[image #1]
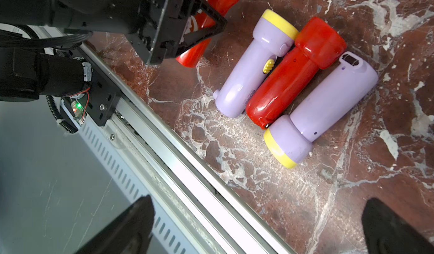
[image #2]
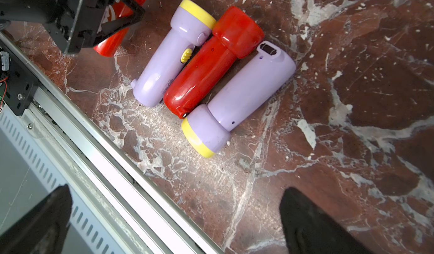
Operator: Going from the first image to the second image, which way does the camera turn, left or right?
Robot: right
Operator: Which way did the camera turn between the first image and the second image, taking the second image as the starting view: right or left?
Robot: left
